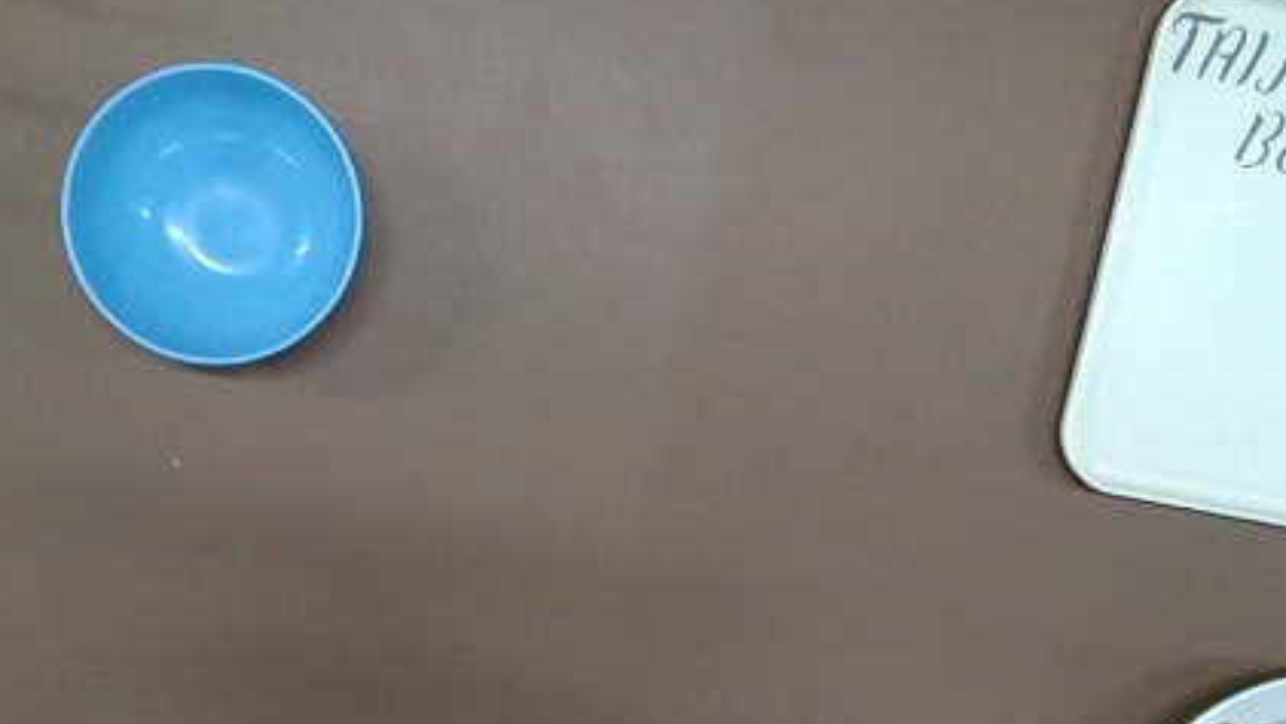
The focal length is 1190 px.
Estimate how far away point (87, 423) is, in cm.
58.8
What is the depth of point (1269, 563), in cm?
62.8
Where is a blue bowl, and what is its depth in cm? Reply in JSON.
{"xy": [209, 184], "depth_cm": 56.2}
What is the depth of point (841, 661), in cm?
62.2
